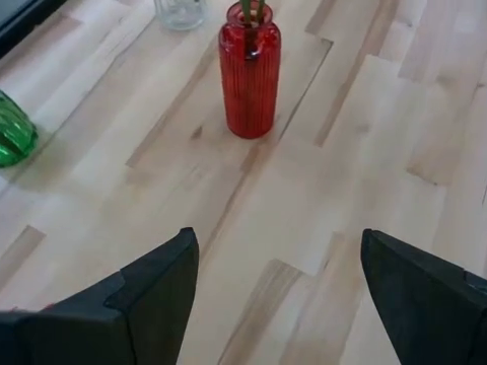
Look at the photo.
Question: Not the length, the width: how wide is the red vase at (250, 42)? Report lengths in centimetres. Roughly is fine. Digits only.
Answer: 5

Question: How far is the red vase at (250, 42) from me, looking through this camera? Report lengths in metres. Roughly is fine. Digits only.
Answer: 0.25

